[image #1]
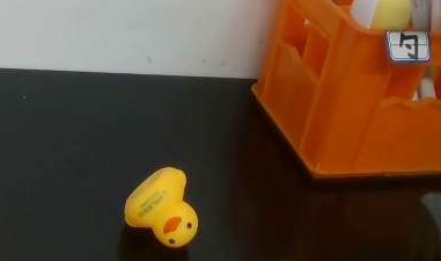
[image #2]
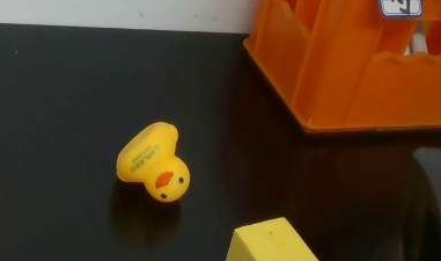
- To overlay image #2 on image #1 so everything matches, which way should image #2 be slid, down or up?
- down
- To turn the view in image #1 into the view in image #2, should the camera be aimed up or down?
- down
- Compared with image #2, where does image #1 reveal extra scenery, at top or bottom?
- top
